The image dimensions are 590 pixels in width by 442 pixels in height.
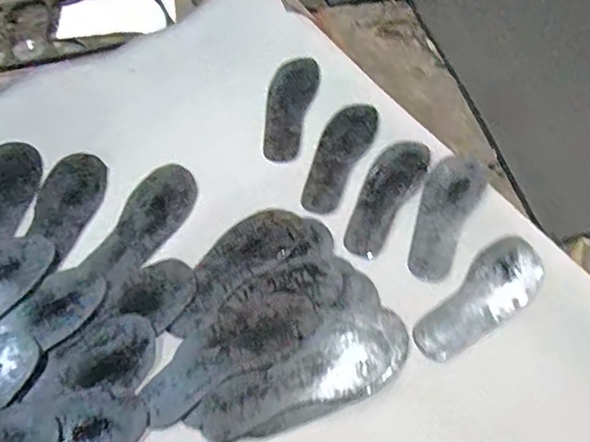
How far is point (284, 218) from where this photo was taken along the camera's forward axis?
80.9 cm

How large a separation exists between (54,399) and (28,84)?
1.951ft

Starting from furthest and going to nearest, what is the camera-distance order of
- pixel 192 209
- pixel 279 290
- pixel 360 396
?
pixel 192 209 > pixel 279 290 > pixel 360 396

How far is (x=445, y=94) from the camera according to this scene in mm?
993

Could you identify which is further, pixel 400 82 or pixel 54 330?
pixel 400 82

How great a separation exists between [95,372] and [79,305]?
99 mm

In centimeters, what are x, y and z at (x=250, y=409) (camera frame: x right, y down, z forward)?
(-5.4, 22.8, 62.9)

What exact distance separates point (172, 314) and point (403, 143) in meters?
0.46

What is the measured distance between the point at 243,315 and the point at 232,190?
0.716 ft

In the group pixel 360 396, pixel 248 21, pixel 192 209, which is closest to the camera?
pixel 360 396

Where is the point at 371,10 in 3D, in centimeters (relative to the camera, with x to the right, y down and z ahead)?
(16.9, -46.2, 112.8)

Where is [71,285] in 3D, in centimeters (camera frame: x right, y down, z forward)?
(-31.1, 9.0, 73.6)

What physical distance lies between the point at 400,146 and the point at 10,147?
648 mm

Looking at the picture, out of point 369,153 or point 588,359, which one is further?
point 369,153

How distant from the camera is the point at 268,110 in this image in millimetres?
937

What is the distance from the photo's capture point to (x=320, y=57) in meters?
0.96

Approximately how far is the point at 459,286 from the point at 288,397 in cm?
29.8

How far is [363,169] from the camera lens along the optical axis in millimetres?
857

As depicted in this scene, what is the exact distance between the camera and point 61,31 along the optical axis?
1089mm

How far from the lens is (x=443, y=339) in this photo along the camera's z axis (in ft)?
2.31

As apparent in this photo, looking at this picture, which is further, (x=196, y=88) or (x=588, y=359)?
(x=196, y=88)

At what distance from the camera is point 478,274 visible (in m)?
0.75

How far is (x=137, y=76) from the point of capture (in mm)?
1029
